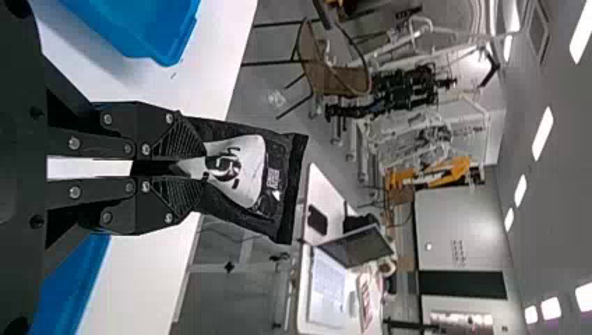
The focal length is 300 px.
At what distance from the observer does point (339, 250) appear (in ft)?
3.75

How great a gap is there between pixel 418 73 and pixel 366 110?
0.65m

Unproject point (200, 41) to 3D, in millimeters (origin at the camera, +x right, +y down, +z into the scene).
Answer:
(-193, -243, 584)

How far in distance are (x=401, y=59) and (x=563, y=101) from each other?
2.02m

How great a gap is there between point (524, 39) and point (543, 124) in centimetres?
134.8

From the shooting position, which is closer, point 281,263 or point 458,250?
point 281,263

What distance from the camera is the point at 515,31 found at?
439.2 cm

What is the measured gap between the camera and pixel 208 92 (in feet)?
1.93

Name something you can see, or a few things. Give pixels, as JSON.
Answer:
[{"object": "black pouch", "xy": [282, 179]}]

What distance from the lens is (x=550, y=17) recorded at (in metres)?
3.72

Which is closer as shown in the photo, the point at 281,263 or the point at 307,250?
the point at 307,250

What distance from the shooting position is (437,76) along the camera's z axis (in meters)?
3.04

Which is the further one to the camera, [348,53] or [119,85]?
[348,53]

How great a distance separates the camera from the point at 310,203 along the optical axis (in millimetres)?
1110

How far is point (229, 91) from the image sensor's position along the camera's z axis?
25.64 inches

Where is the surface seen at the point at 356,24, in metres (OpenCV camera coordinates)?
(0.904, -2.271, 4.824)

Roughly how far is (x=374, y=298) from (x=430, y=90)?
2.15m

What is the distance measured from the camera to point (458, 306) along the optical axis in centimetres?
680.9
